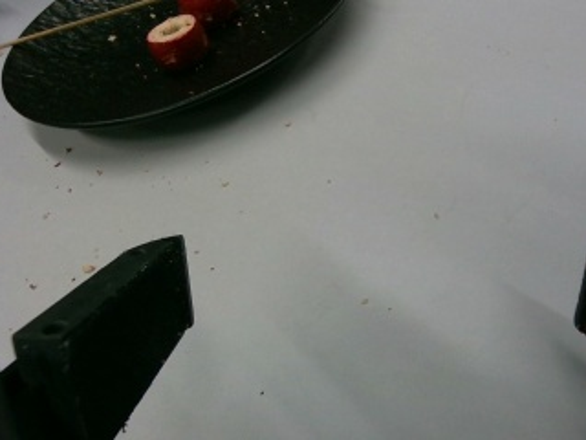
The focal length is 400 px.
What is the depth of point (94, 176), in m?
0.186
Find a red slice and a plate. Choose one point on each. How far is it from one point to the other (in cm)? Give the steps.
Red slice: at (178, 37), depth ~ 19.2 cm
Plate: at (96, 83), depth ~ 21.2 cm
Difference in the image plane ~ 5.5 cm
Depth difference = 21.2 - 19.2 = 2.0 cm
Distance = sqrt(difference in the image plane**2 + depth difference**2) = sqrt(5.5**2 + 2.0**2) = 5.9 cm
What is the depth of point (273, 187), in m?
0.159
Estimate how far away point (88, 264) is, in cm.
15.5
